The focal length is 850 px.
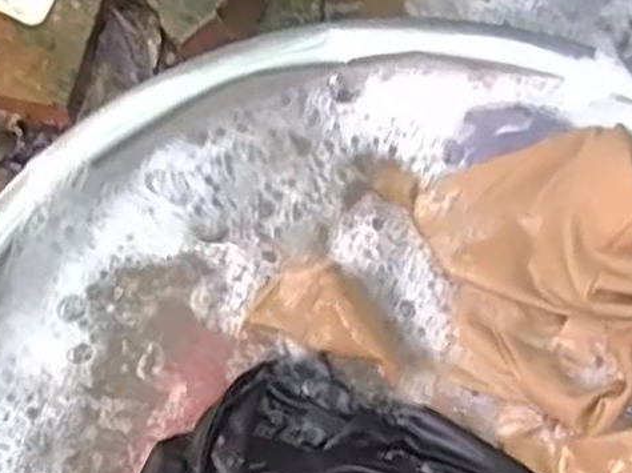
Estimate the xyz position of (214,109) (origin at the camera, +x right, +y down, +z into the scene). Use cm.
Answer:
(-7.1, -8.7, 58.4)

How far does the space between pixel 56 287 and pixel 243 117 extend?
0.172 metres

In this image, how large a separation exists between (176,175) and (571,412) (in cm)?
29.5

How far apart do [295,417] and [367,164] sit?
7.28 inches

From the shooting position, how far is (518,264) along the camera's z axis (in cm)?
56.6

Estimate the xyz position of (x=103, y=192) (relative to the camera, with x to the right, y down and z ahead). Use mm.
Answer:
(-141, -29, 555)

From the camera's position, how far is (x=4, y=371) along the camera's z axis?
0.508 metres

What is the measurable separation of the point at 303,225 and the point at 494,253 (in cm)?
12.9

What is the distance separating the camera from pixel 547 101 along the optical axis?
598 millimetres

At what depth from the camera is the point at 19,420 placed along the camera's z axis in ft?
1.646

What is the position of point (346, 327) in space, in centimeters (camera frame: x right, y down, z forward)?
(1.8, 5.7, 53.4)

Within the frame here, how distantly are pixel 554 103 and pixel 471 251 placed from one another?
120 mm

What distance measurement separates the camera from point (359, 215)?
0.576 metres

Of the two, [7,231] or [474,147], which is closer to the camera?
[7,231]

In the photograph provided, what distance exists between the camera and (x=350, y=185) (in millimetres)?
587

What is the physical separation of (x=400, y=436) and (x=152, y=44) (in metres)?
0.415

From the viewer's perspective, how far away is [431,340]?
0.548m

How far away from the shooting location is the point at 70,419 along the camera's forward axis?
0.503 metres

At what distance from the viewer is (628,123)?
592mm

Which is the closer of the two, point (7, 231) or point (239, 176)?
point (7, 231)
